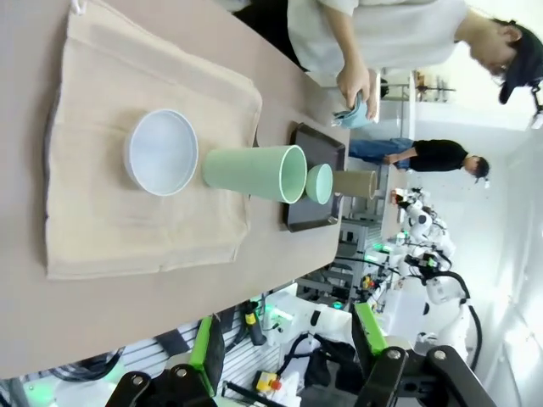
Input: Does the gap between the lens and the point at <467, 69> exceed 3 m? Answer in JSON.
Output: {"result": true}
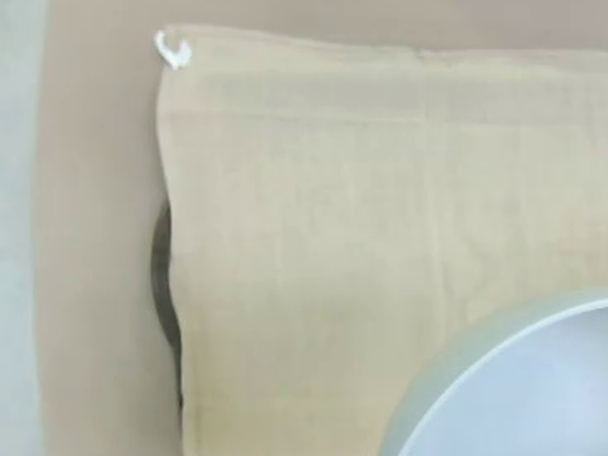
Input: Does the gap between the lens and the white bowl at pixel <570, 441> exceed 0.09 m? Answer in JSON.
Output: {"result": true}
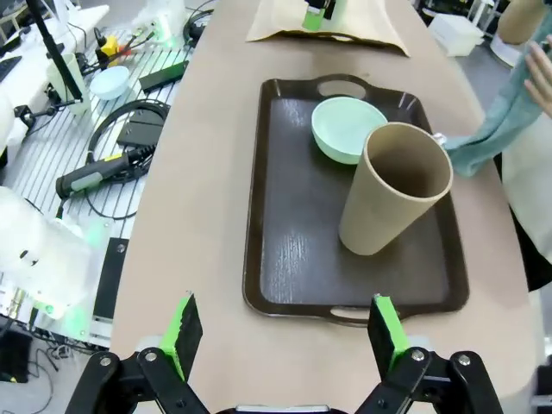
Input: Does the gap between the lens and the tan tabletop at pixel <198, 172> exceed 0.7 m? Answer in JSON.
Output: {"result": false}
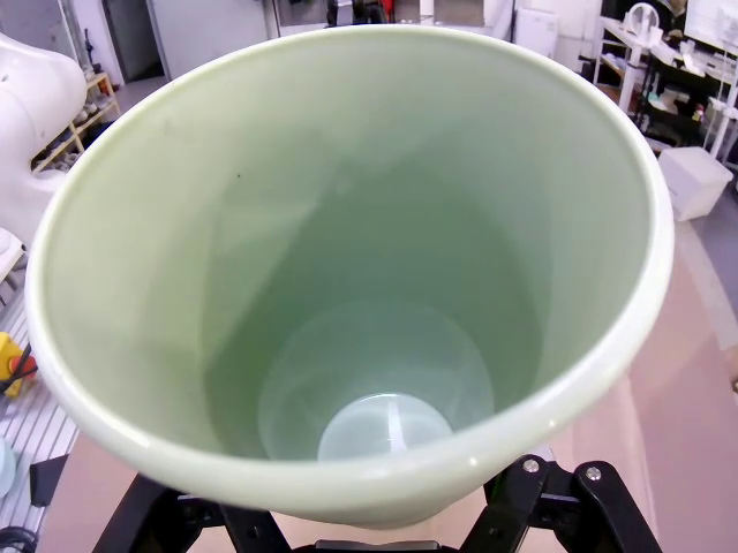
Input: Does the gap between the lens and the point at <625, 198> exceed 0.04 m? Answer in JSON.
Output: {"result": true}
